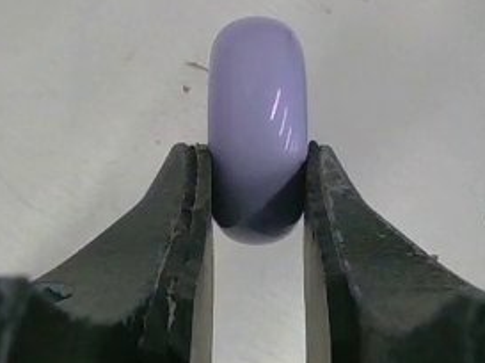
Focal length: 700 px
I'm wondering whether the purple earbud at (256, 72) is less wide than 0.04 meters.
Yes.
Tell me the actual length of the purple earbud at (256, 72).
Roughly 4.6 centimeters.
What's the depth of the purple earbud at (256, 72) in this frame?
The depth is 13.8 centimeters.
